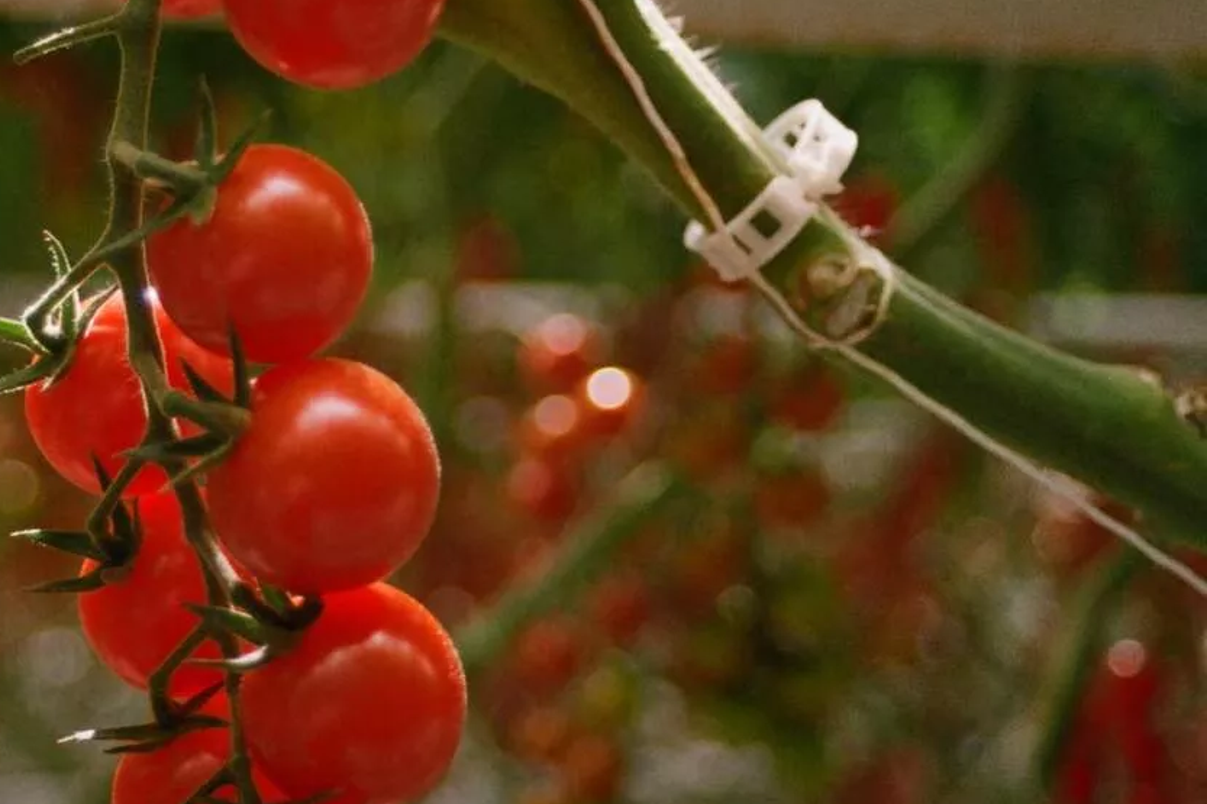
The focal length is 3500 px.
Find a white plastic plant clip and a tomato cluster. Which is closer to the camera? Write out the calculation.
White plastic plant clip: pixel (780, 196), depth ≈ 45.9 cm
Tomato cluster: pixel (297, 426), depth ≈ 40.4 cm
Depths: 40.4 < 45.9
Closer: tomato cluster
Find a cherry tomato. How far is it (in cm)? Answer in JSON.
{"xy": [326, 478], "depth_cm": 40.0}
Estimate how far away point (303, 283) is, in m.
0.409
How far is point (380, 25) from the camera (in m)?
0.411
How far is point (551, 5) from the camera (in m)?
0.465
